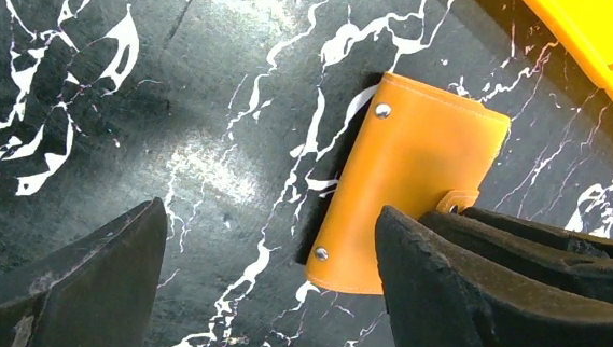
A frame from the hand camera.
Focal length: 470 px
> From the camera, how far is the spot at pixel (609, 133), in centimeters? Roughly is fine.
The spot at pixel (609, 133) sits about 30 centimeters away.
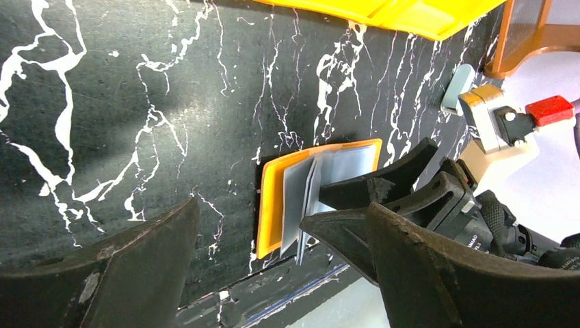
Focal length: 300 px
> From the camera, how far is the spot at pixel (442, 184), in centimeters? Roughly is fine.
The spot at pixel (442, 184) sits about 20 centimeters away.
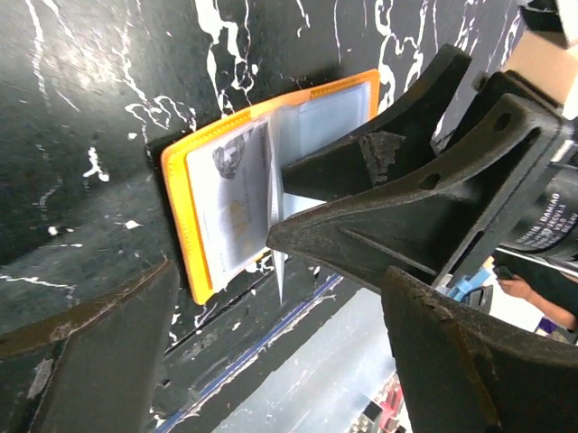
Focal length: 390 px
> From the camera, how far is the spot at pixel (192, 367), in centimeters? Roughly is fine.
The spot at pixel (192, 367) sits about 27 centimeters away.
